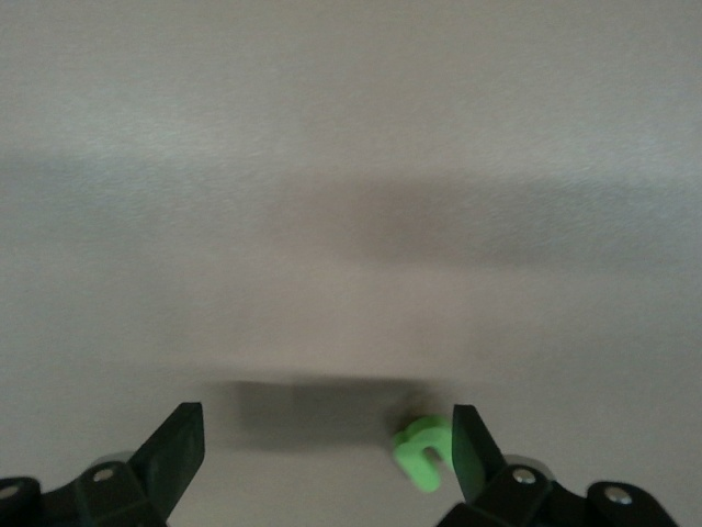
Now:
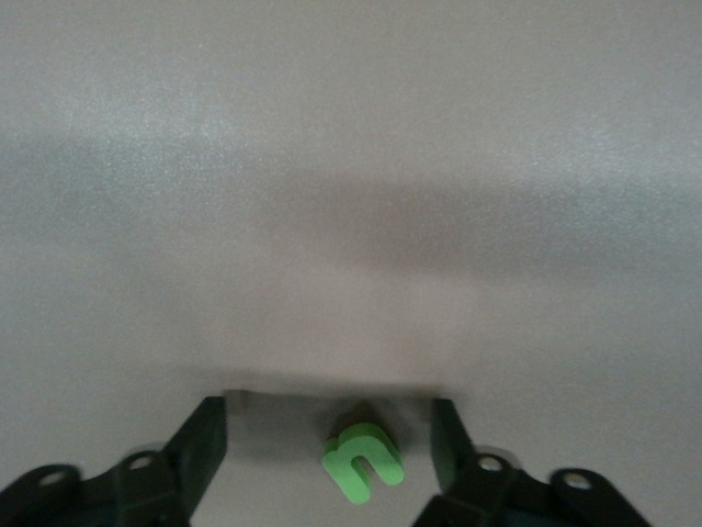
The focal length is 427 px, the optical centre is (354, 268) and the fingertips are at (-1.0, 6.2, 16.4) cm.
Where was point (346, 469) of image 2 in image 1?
[416, 459]
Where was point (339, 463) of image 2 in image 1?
[410, 454]
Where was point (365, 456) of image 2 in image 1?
[435, 446]
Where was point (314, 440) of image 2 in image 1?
[382, 433]
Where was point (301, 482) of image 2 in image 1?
[370, 474]
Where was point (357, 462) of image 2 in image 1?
[427, 453]
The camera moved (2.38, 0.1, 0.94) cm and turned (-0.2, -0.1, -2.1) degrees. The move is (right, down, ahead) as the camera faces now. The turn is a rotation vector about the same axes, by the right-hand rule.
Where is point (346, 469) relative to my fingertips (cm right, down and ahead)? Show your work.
Same point in image 1: (416, 459)
Lens distortion: small
Corrected for the turn = (416, 459) rotated by (0.2, 0.1, 2.1) degrees = (410, 459)
Parallax in x = 410 - 346 = 64 px
Pixels from centre = 410 - 354 = 56 px
Depth = (focal length · move right - pixels from centre · move ahead) / parallax = (427 · 2.38 - 56 · 0.94) / 64 = (1016.26 - 52.64) / 64 = 963.62 / 64 = 15.1 cm
Right of the camera = (x - centre x) · depth / focal length = (346 - 354) · 15.1 / 427 = -0.3 cm
Down from the camera = (y - centre y) · depth / focal length = (469 - 268) · 15.1 / 427 = 7.1 cm
Offset = (right, down, depth) - fingertips = (-0.3, 7.1, 15.1) - (-1.0, 6.2, 16.4) = (0.7, 0.9, -1.3) cm
If I closed now, would that point be between the fingertips? yes
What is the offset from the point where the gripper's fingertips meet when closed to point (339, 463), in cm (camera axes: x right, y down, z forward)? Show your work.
Same point in image 1: (410, 454)
Lens distortion: small
Corrected for the turn = (410, 454) rotated by (0.2, 0.1, 2.1) degrees = (404, 454)
Parallax in x = 404 - 339 = 65 px
Pixels from centre = 404 - 354 = 50 px
Depth = (focal length · move right - pixels from centre · move ahead) / parallax = (427 · 2.38 - 50 · 0.94) / 65 = (1016.26 - 47) / 65 = 969.26 / 65 = 14.9 cm
Right of the camera = (x - centre x) · depth / focal length = (339 - 354) · 14.9 / 427 = -0.5 cm
Down from the camera = (y - centre y) · depth / focal length = (463 - 268) · 14.9 / 427 = 6.8 cm
Offset = (right, down, depth) - fingertips = (-0.5, 6.8, 14.9) - (-1.0, 6.2, 16.4) = (0.5, 0.6, -1.5) cm
If I closed now, would that point be between the fingertips? yes
